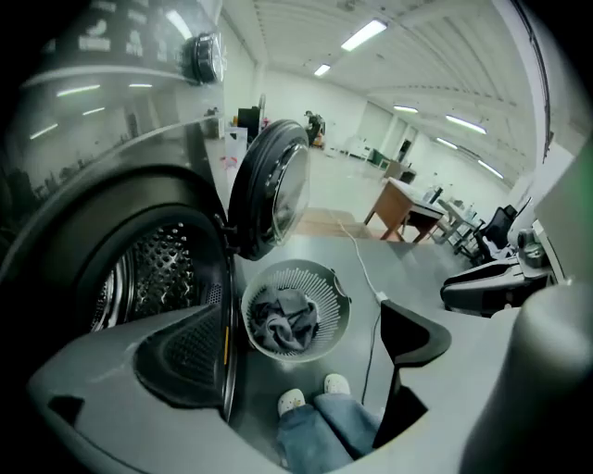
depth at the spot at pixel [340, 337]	34.5 centimetres
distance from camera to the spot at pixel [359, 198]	240.7 centimetres
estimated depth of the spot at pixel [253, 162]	24.2 centimetres
